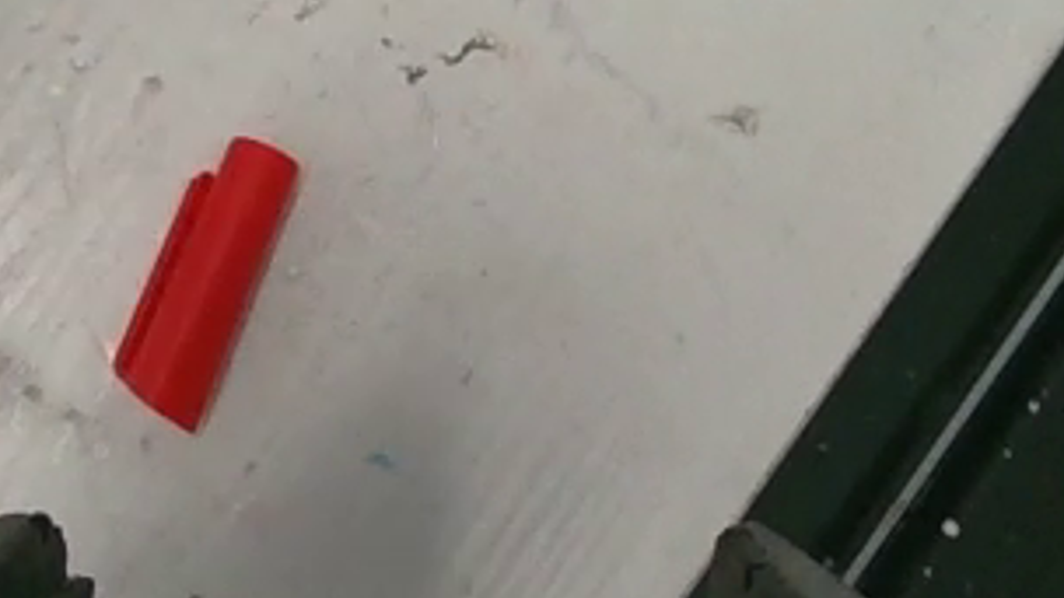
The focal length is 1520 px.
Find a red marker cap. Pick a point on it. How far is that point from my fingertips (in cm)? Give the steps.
Where the fingertips would meet: pixel (384, 553), depth ≈ 14.9 cm
Red marker cap: pixel (180, 333), depth ≈ 21.4 cm
Forward = object depth - fingertip depth = 21.4 - 14.9 = 6.5 cm
Right of the fingertips ≈ -3.1 cm
Down from the fingertips ≈ -2.3 cm
Total distance = √(forward² + right² + down²) = √(6.5² + (-3.1)² + (-2.3)²) = 7.6 cm
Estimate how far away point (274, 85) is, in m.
0.224
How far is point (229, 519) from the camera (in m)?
0.223
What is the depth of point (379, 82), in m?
0.227
